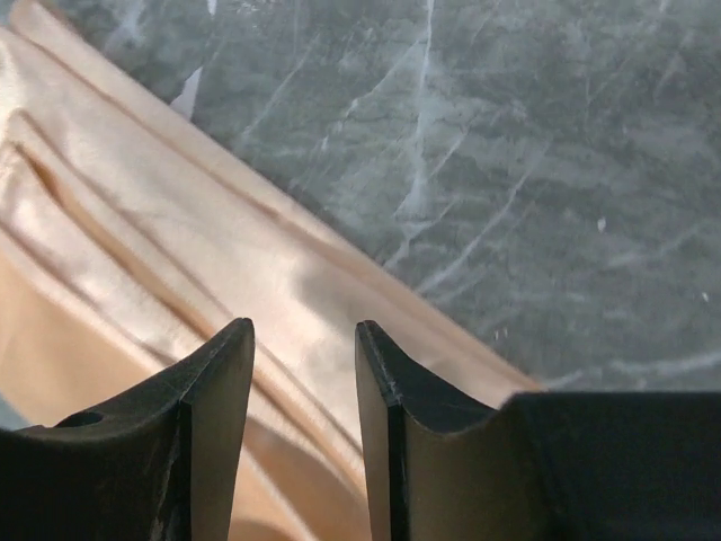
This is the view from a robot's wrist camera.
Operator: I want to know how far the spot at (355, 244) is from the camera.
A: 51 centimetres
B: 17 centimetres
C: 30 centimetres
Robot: B
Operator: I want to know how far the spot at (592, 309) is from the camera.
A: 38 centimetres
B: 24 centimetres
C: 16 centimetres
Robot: C
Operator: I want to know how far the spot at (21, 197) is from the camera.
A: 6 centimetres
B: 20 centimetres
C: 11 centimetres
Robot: B
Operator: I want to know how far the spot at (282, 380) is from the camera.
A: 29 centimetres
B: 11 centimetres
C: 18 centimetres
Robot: C
